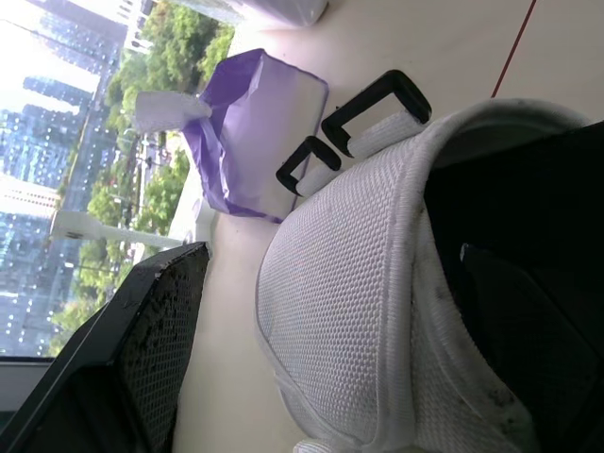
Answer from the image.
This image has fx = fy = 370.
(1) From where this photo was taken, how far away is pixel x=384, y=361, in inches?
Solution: Estimated at 3.2 in.
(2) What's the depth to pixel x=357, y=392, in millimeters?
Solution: 88 mm or so.
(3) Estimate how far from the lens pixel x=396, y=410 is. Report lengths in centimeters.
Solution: 8.2 cm.
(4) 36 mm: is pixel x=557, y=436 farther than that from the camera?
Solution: yes
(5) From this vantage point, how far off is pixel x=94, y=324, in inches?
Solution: 2.5 in.
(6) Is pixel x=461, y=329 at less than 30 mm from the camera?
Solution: no
